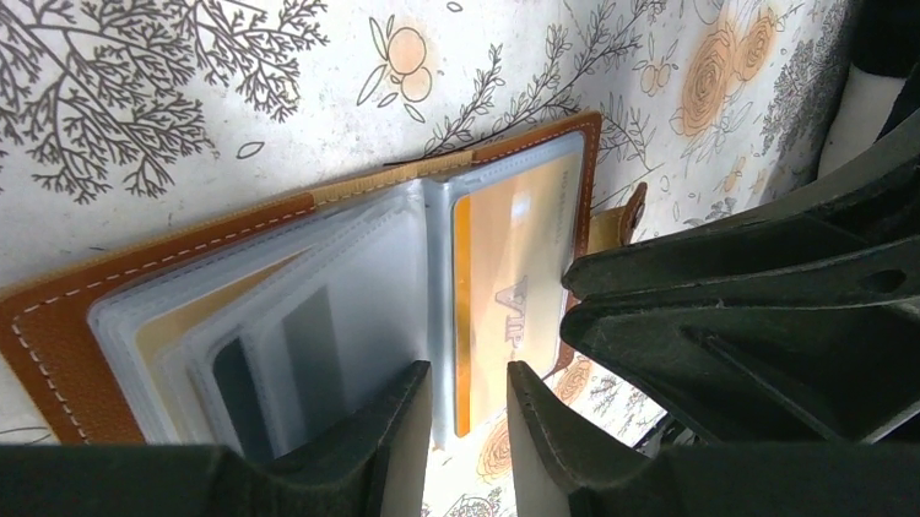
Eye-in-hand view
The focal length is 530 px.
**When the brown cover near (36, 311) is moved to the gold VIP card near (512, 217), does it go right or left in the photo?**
Right

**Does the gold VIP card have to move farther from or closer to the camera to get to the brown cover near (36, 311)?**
Closer

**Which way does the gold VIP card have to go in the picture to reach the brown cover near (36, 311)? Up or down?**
Down

